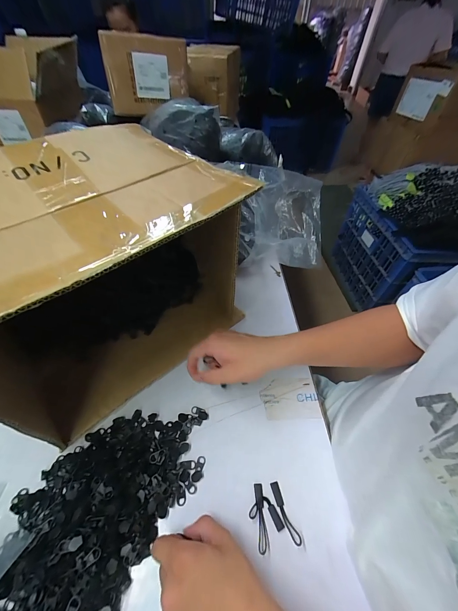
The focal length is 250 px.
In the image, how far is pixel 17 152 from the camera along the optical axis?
12.19 inches

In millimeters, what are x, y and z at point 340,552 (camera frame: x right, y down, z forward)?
(119, 265, 264)

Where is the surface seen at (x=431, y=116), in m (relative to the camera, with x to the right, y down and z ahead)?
(1.024, -0.953, 1.245)

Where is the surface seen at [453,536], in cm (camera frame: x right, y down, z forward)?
(16.7, 17.1, 18.3)

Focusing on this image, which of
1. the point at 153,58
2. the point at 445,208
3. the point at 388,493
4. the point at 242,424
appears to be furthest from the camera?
the point at 445,208

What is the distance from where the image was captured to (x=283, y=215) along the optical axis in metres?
0.607

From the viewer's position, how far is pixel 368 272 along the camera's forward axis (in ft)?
4.515

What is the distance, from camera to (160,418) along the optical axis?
13.84 inches

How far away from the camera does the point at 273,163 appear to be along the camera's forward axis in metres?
0.718

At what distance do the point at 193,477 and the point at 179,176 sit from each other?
375 mm

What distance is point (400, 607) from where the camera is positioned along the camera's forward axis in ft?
0.674

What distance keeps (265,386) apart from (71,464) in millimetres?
276

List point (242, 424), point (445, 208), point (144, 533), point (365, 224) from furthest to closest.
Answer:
point (365, 224)
point (445, 208)
point (242, 424)
point (144, 533)

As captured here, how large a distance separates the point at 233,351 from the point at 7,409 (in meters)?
0.228

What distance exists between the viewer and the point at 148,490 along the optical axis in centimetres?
29.2

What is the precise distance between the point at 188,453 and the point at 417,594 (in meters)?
0.243

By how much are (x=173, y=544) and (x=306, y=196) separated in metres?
0.656

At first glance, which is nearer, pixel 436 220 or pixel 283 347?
pixel 283 347

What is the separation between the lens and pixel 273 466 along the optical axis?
0.320m

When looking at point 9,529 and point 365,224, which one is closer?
point 9,529

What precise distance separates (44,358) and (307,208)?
0.605 meters

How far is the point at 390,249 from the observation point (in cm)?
120.4

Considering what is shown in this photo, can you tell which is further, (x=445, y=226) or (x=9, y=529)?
(x=445, y=226)
